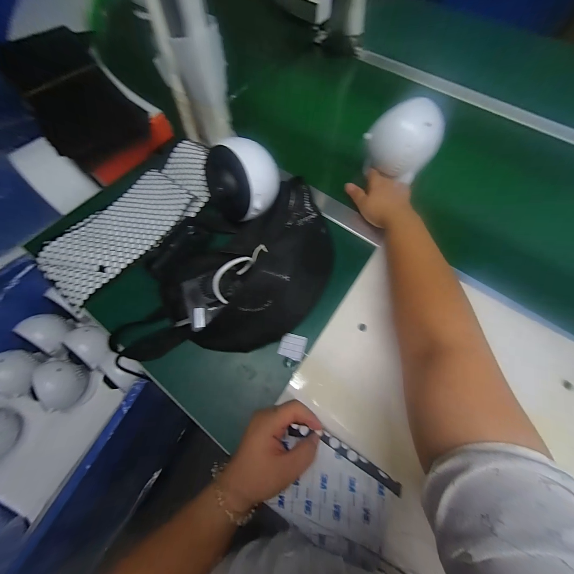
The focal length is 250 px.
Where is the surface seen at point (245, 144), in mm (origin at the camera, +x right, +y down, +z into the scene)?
(-53, -182, 323)

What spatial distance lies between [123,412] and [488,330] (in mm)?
629

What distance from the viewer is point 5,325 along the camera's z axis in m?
0.580

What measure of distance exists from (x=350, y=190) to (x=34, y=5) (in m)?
0.964

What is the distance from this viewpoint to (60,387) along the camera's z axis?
0.562 metres

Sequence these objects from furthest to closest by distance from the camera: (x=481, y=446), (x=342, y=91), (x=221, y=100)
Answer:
(x=342, y=91) → (x=221, y=100) → (x=481, y=446)

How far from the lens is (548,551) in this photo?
0.130 meters

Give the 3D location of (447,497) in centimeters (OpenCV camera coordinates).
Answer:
(10.9, 14.3, 17.2)

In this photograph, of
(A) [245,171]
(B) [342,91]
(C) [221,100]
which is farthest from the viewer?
(B) [342,91]

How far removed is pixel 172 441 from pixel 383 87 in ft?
3.461

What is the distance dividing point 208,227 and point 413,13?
3.343 feet

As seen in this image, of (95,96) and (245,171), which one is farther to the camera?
(95,96)

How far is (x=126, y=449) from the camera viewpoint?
21.98 inches

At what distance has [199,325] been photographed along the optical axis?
1.038 ft

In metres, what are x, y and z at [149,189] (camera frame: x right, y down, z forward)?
(-0.239, -0.169, 0.437)

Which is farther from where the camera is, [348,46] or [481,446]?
[348,46]

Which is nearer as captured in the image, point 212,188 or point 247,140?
point 247,140

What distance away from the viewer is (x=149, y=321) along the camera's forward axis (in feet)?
1.106

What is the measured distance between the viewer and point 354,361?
331 mm

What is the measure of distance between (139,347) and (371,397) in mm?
307

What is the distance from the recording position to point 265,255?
13.37 inches

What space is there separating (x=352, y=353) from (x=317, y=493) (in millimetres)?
155

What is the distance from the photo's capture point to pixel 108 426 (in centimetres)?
45.6
